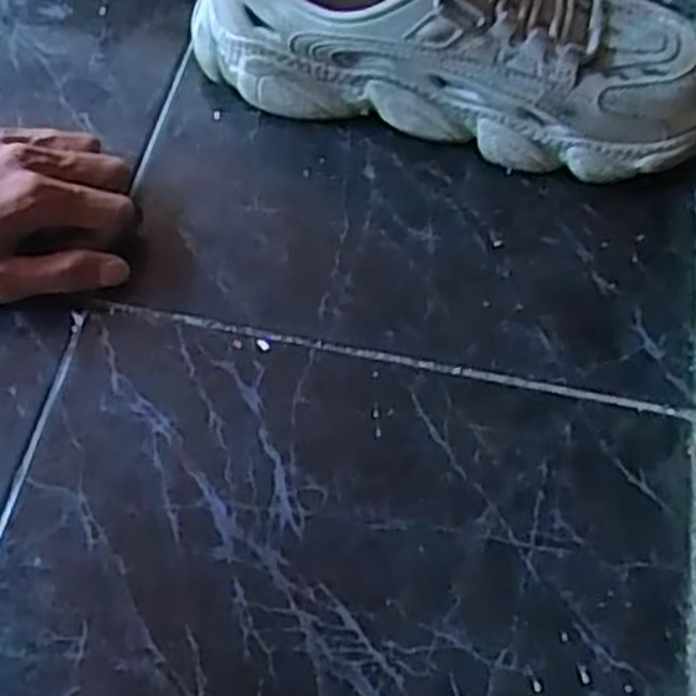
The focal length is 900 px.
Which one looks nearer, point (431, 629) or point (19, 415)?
point (431, 629)

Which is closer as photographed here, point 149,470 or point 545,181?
point 149,470

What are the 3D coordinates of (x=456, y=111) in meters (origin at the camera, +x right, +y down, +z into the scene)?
(0.058, -0.127, 0.482)

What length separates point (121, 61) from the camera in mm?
538

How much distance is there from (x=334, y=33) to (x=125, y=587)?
0.288 metres

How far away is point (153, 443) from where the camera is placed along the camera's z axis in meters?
0.415

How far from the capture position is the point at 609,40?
45.2 centimetres

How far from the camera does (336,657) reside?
37.6 cm

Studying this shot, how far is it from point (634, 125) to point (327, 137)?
16.2 centimetres

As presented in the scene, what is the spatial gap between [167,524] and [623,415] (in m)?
0.217

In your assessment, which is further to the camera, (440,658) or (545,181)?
(545,181)

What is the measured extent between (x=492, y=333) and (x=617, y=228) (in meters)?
0.095

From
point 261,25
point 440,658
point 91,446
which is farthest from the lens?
point 261,25

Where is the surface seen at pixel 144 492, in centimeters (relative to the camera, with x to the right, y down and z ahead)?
(-9.2, 6.6, 40.6)

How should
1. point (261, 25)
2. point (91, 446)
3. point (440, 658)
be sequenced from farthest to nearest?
point (261, 25) > point (91, 446) > point (440, 658)

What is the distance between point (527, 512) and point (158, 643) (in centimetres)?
16.9

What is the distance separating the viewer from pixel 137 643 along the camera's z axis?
0.375 meters

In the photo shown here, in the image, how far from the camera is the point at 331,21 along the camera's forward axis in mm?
449

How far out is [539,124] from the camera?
0.466 m

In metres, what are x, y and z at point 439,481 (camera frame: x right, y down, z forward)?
(0.041, 0.061, 0.413)

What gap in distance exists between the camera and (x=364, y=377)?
1.435ft

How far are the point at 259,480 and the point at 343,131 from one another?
21.0 cm

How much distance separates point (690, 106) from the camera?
455mm
